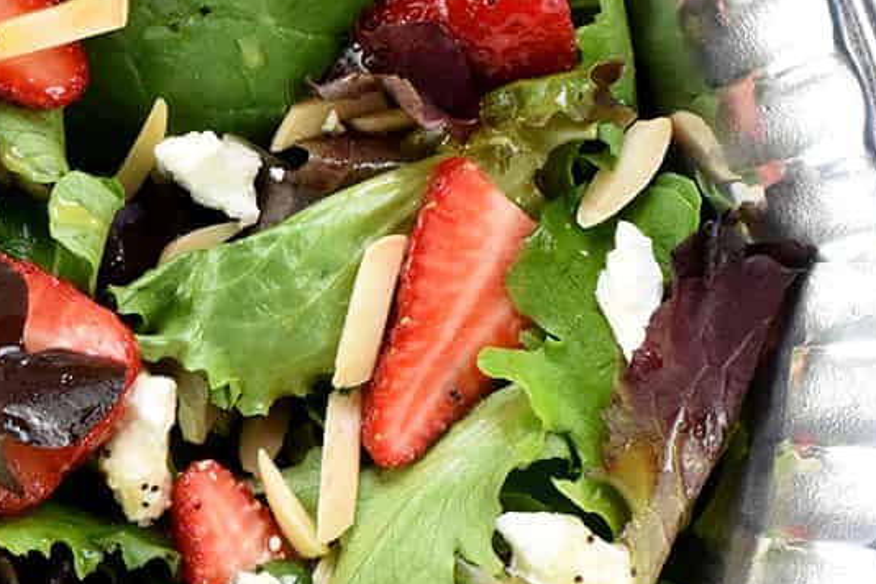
The slivered almond at <51, 27> is how far from the camera?
1: 49.5 cm
2: 25.1 cm
1: 49.5 cm
The sliced strawberry at <443, 312> is how far from the camera?
1: 80.4 cm
2: 48.8 cm
3: 132.6 cm
2: 48.8 cm
Range to the point at <110, 18>?
1: 49.3 cm
2: 87.1 cm
1: 49.3 cm
